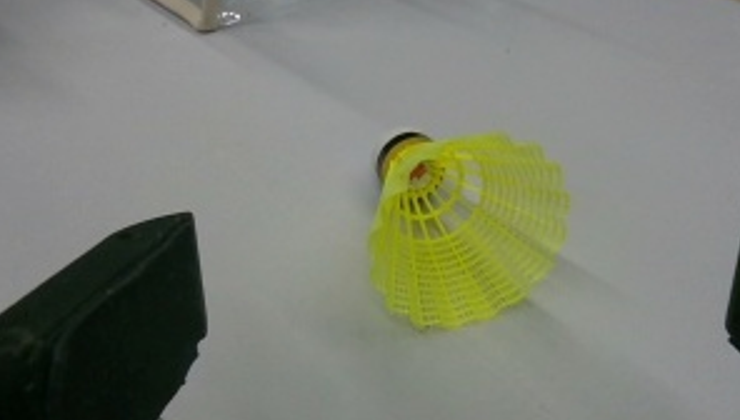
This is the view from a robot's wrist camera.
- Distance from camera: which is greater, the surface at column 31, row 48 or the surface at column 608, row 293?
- The surface at column 31, row 48.
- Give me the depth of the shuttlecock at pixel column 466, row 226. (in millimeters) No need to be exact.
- 196 mm.
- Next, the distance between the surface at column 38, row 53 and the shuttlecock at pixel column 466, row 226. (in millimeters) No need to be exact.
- 251 mm.
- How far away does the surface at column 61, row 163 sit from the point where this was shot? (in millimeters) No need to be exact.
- 233 mm.
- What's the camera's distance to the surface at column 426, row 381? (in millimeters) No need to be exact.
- 160 mm.
